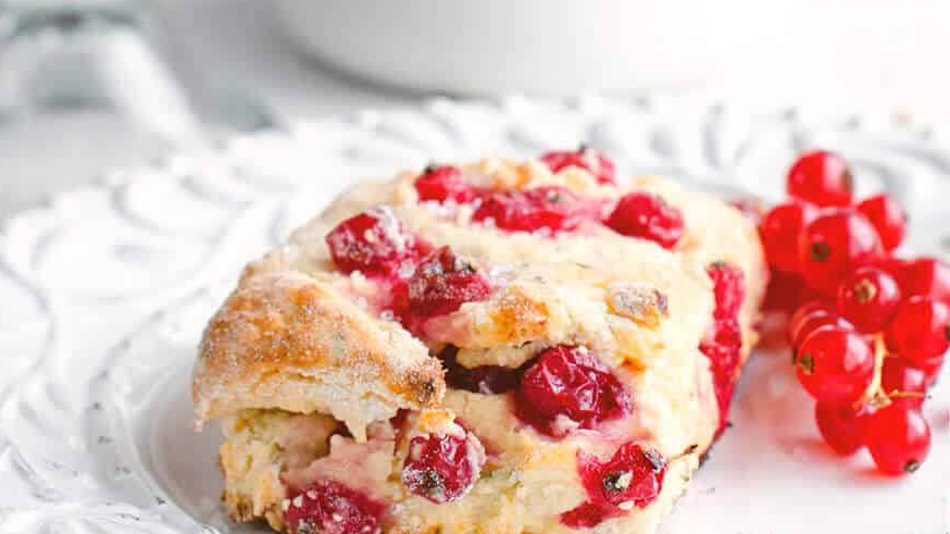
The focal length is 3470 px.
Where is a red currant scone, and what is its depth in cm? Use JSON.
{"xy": [483, 361], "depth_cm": 56.7}
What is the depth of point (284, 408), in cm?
56.7
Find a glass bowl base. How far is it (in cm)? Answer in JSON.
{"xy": [54, 114], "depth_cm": 74.9}
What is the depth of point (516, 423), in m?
0.563
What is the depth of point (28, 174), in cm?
72.6
